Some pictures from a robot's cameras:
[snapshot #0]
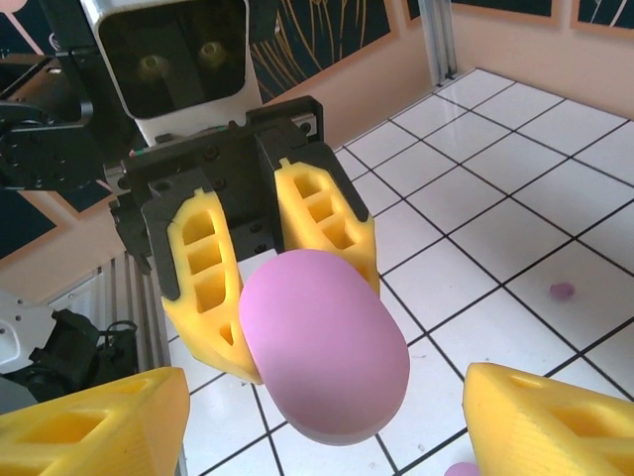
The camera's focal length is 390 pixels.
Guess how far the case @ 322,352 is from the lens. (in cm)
10.3 cm
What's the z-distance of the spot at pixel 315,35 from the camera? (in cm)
68.2 cm
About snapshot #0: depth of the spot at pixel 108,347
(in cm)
54.8 cm
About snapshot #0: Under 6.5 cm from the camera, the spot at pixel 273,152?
no
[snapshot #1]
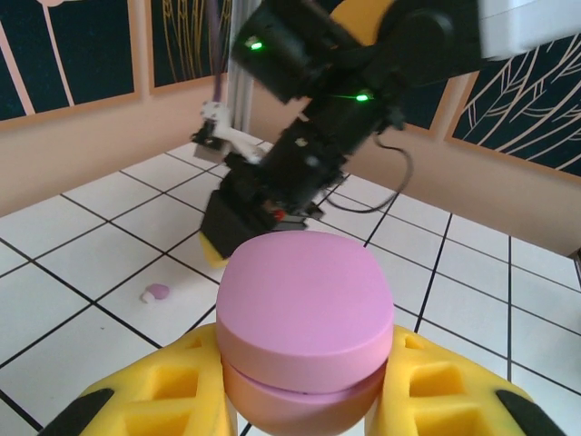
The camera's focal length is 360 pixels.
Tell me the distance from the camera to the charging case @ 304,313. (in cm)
7.0 cm
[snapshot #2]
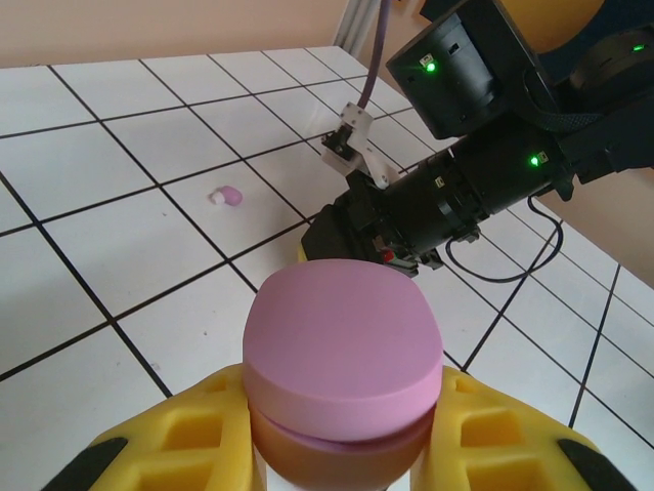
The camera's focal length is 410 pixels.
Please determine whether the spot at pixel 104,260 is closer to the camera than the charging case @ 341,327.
no
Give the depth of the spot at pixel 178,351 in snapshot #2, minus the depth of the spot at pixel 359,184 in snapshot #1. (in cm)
-40.4 cm
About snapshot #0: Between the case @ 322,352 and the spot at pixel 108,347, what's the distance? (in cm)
54.8 cm
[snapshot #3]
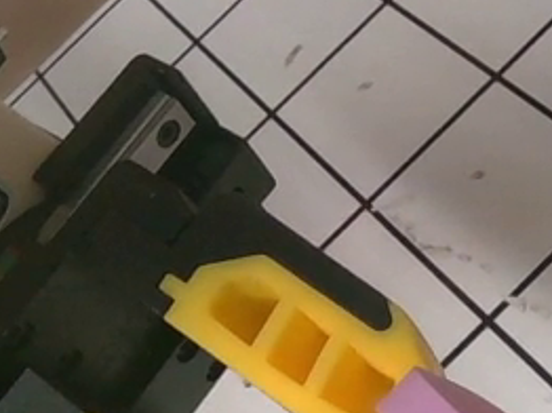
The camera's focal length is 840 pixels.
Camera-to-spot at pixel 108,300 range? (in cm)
16.3 cm
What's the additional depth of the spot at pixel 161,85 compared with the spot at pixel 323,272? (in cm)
2.6 cm
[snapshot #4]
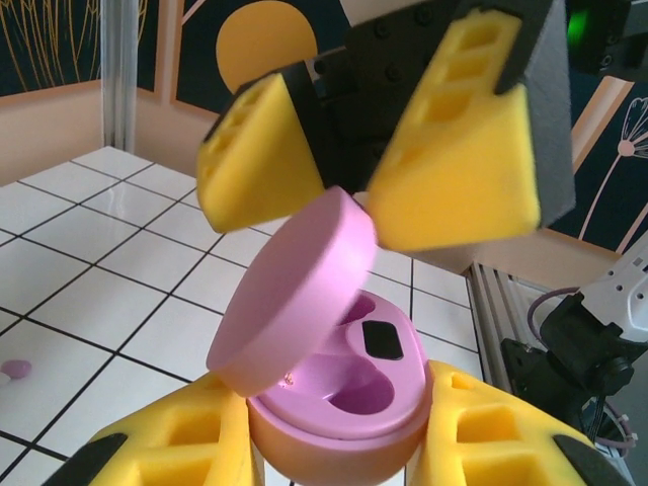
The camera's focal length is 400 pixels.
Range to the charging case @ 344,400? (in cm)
7.8 cm
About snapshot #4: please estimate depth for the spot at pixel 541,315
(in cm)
67.7 cm
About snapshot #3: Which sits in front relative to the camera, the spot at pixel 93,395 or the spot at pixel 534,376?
the spot at pixel 93,395
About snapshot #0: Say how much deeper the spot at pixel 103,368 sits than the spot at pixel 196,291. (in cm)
36.0 cm
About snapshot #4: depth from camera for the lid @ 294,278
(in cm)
6.7 cm
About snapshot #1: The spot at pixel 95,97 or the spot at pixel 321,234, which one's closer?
the spot at pixel 321,234
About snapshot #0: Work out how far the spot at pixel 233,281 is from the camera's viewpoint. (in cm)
12.6 cm
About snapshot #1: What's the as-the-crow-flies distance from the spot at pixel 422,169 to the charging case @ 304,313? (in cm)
69.2 cm
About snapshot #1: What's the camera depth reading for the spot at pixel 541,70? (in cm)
55.5 cm
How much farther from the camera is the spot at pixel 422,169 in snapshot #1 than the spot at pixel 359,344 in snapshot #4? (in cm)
62.1 cm
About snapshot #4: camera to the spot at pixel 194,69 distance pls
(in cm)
69.9 cm
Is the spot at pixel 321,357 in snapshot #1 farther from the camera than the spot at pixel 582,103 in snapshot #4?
no
